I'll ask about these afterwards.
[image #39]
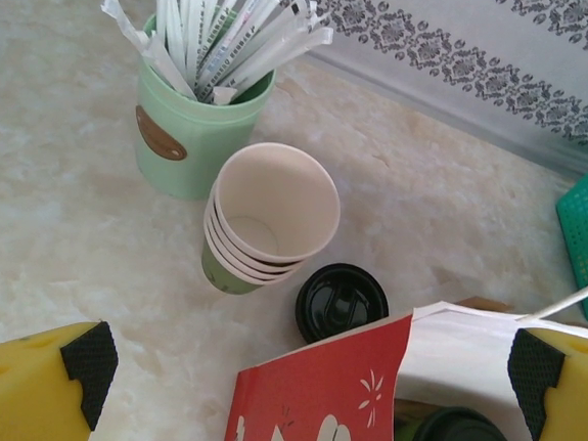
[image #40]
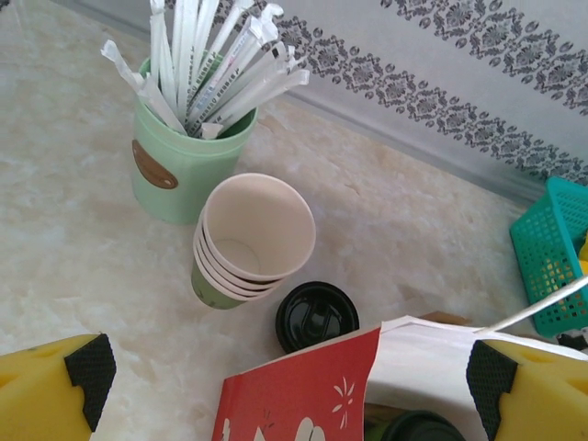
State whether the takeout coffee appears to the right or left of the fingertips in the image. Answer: Right.
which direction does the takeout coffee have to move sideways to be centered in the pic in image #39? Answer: Left.
